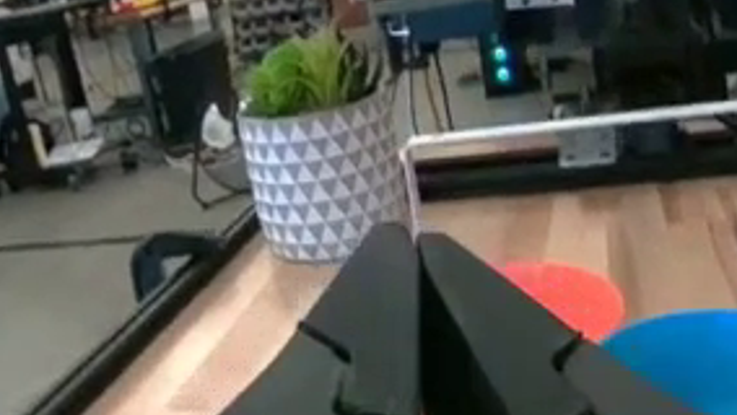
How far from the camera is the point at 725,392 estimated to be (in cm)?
35.4

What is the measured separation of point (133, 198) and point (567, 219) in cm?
293.2

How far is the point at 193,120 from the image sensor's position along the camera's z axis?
13.062 feet

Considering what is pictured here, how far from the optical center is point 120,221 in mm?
3117

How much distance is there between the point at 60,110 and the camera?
4333 millimetres

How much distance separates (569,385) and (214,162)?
11.786ft

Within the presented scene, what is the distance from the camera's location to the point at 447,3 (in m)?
1.076

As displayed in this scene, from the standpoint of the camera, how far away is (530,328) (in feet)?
0.257

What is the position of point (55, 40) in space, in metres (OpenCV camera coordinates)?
(-1.601, -0.856, 4.185)

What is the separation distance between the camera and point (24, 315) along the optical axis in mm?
2520

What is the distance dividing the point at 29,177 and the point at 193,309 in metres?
3.685

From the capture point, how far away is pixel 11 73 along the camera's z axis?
4031 mm

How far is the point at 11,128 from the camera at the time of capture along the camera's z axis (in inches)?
159.52

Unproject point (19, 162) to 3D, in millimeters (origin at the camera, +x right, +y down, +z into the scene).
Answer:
(-1677, -220, 3983)

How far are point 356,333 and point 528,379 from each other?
16mm

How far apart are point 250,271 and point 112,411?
145 millimetres

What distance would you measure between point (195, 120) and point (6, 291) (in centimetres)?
148.7

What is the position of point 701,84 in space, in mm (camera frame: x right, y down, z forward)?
(279, -104, 704)
